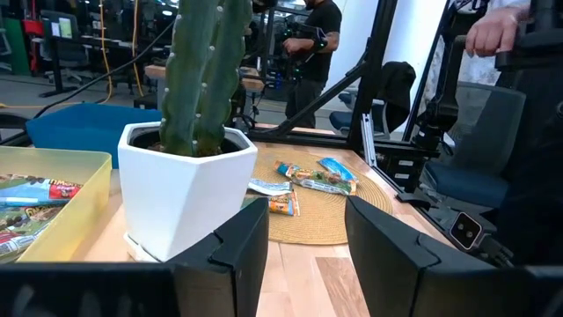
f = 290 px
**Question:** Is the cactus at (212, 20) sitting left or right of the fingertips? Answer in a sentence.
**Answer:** Compared with the jaws, the cactus at (212, 20) is off to the left.

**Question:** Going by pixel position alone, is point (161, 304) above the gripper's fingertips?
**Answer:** No.

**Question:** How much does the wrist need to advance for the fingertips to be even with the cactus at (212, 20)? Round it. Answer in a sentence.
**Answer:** The forward distance from the fingertips along the approach axis to the cactus at (212, 20) is 17 centimeters.

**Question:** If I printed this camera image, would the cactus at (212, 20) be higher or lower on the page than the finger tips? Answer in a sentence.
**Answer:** The cactus at (212, 20) is higher in the camera image.

